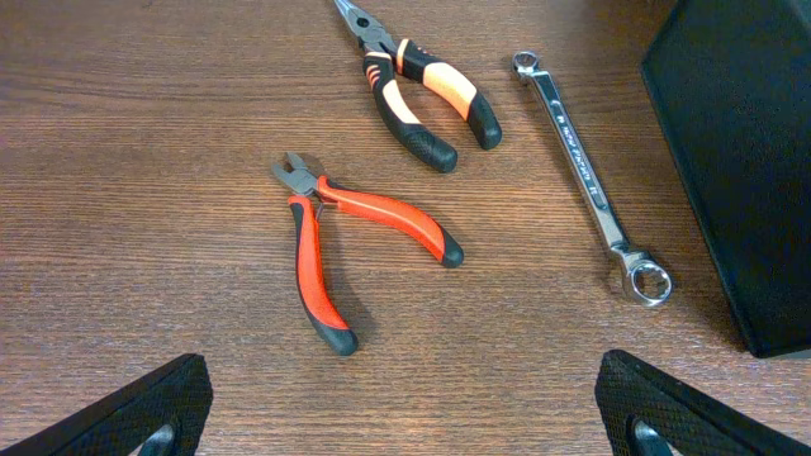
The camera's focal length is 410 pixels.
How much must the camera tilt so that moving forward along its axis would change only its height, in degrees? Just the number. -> 27
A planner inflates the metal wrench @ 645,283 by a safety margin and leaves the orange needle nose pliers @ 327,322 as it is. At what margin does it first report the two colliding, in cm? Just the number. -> 7
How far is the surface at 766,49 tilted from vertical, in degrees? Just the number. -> 1
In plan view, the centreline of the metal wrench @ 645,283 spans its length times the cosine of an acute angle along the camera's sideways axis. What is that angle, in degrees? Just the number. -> 75
